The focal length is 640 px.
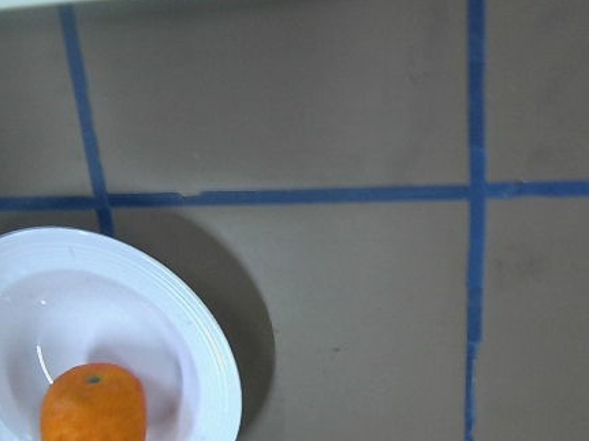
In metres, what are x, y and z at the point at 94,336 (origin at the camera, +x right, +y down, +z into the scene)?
(-0.142, 0.083, 0.457)

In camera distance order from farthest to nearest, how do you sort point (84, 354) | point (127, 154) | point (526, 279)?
point (84, 354) → point (127, 154) → point (526, 279)

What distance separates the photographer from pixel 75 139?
423 millimetres

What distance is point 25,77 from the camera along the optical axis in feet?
1.369

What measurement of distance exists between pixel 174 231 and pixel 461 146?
7.63 inches

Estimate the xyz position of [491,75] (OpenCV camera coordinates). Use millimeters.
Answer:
(113, -83, 363)

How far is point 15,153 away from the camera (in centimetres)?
43.5

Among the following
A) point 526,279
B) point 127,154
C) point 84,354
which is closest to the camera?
point 526,279

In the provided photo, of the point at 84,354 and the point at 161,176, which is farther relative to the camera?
the point at 84,354

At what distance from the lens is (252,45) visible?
384mm

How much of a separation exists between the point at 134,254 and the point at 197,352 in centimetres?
7.7

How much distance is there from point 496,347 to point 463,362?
0.079ft

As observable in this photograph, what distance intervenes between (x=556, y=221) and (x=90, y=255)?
290 mm

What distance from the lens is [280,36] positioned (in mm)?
379

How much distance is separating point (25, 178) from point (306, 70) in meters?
0.205

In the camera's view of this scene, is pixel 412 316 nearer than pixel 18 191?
Yes

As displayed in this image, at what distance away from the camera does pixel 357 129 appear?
386 millimetres

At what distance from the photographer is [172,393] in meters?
0.458

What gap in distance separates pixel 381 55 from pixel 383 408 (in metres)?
0.239

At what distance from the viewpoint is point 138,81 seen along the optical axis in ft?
1.325

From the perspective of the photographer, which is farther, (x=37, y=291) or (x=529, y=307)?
(x=37, y=291)

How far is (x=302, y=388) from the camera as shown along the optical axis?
44.7cm

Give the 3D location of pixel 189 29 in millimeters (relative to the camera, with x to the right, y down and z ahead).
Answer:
(-62, -113, 389)
